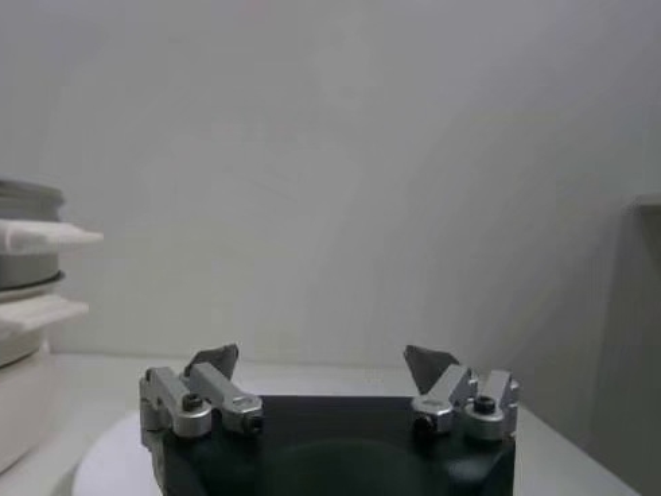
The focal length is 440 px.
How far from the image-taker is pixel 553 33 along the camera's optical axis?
26.87 inches

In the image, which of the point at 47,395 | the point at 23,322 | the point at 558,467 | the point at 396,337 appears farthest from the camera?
the point at 396,337

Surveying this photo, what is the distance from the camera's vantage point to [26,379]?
1.124 ft

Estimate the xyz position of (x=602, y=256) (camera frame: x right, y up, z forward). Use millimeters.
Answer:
(434, -14, 730)

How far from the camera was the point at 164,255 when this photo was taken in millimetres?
639

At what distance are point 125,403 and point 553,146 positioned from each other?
700mm

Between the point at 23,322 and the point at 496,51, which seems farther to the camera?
the point at 496,51

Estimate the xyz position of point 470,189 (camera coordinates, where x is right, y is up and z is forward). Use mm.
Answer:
(213, 89, 690)

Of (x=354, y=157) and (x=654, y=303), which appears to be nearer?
(x=354, y=157)

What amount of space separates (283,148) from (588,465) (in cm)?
52.0

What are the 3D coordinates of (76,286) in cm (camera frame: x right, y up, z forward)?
(-37.7, -5.7, 62.6)

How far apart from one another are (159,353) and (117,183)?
0.259 metres

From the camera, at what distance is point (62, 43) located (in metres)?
0.598

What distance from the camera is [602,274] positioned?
0.733m

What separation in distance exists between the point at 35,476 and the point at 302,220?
0.440 m

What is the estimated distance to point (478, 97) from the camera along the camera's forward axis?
0.677m

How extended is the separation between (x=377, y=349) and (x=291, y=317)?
0.476ft

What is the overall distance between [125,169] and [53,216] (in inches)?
11.06

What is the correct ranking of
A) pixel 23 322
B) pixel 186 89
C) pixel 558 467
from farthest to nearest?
1. pixel 186 89
2. pixel 558 467
3. pixel 23 322

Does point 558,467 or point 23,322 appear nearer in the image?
point 23,322

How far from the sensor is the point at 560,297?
2.388ft

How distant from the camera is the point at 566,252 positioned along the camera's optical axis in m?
0.721

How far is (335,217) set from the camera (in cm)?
66.7
